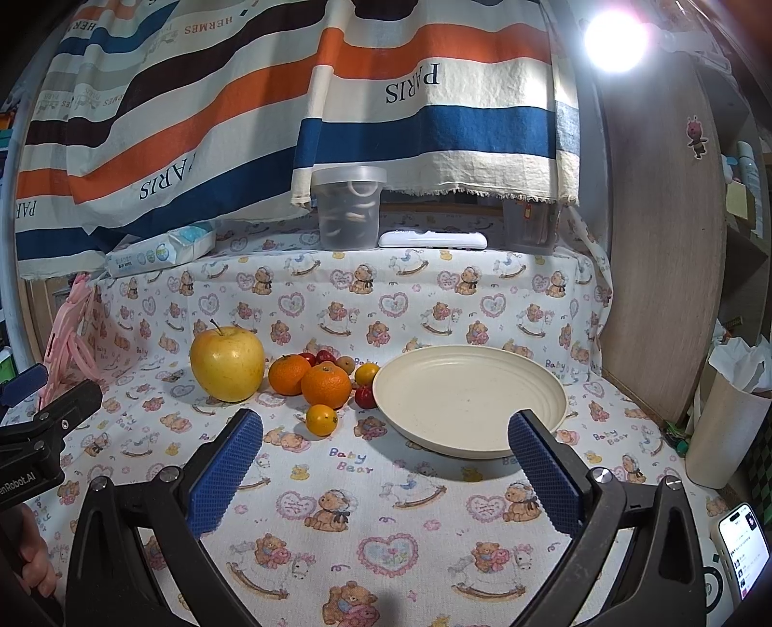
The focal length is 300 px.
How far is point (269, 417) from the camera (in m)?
0.271
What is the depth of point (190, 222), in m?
0.379
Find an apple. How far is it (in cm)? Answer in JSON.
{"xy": [226, 356], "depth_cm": 27.3}
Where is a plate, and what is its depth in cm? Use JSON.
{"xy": [451, 399], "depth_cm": 29.1}
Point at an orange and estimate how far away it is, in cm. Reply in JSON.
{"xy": [325, 384], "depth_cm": 27.7}
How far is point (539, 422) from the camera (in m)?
0.089
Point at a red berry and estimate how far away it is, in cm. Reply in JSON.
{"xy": [363, 397], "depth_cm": 28.5}
